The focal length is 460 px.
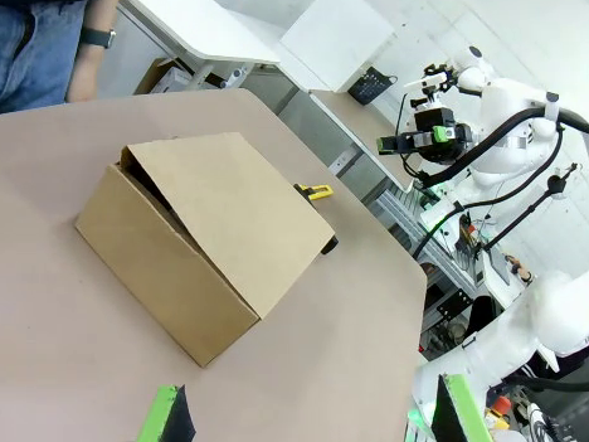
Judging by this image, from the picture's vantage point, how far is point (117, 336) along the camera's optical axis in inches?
13.75

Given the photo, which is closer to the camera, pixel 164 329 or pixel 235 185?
pixel 164 329

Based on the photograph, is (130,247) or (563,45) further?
(563,45)

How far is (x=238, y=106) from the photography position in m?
0.90

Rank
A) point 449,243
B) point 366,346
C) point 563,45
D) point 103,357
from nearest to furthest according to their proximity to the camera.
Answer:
point 103,357, point 366,346, point 449,243, point 563,45

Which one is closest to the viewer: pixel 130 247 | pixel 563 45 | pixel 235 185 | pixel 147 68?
pixel 130 247

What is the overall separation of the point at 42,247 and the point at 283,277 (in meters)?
0.22

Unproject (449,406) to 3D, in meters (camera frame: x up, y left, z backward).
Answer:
(-0.051, -0.044, -0.116)

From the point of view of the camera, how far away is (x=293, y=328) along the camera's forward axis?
526mm

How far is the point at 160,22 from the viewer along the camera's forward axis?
97.2 centimetres

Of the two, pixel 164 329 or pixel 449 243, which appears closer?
pixel 164 329

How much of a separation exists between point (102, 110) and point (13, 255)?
29.3 cm

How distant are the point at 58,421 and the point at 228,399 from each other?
6.38 inches

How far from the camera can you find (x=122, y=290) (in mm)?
388

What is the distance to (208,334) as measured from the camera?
366 mm

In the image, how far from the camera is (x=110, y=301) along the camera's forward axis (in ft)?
1.21

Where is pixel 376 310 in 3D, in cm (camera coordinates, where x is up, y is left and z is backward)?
(-14.0, -13.1, -70.7)

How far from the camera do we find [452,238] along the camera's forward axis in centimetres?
194.5

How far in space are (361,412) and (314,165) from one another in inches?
22.46

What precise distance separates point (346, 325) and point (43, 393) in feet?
1.39

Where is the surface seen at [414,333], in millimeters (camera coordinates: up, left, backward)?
(-189, -206, -746)

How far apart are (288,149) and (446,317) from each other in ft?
4.38

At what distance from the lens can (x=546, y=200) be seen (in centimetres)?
312.9
